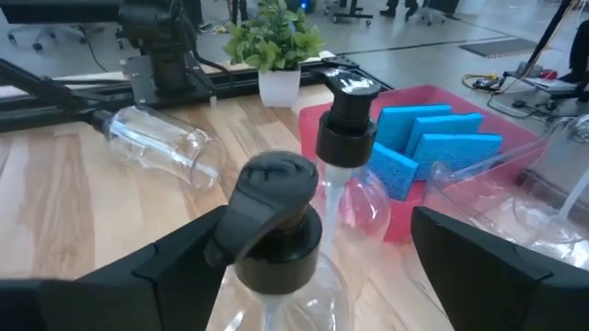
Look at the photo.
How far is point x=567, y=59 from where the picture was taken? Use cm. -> 285.9 cm
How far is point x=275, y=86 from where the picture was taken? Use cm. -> 48.3 cm
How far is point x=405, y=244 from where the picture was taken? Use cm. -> 30.6 cm
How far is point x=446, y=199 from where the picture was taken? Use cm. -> 21.0 cm
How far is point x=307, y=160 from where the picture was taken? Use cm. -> 9.0 cm
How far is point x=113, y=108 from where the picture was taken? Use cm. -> 45.2 cm
